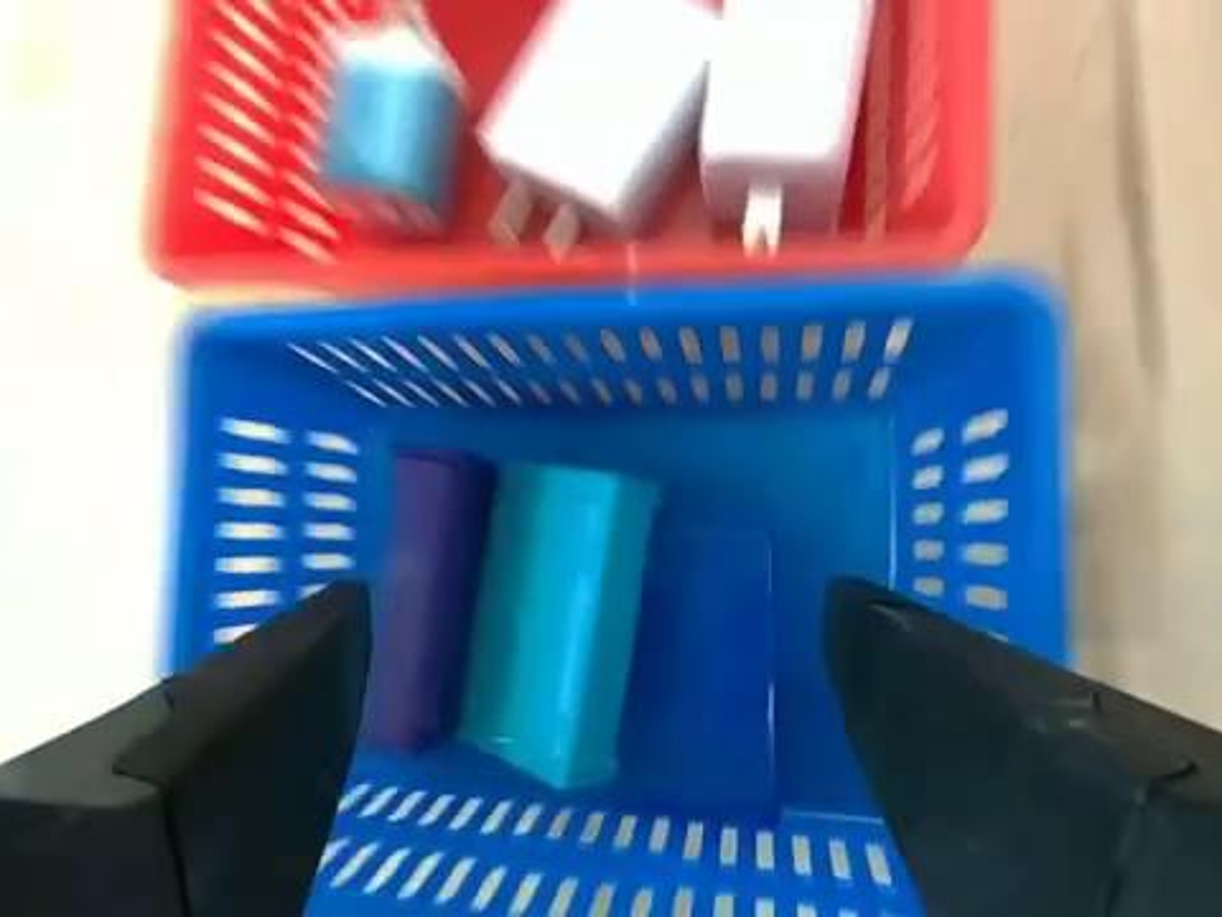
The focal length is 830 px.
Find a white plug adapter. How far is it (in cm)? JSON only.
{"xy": [793, 42], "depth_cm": 14.6}
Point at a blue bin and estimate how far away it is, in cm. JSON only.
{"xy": [828, 408], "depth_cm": 17.4}
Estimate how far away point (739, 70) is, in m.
0.149
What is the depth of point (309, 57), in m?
0.194
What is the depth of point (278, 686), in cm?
7.5
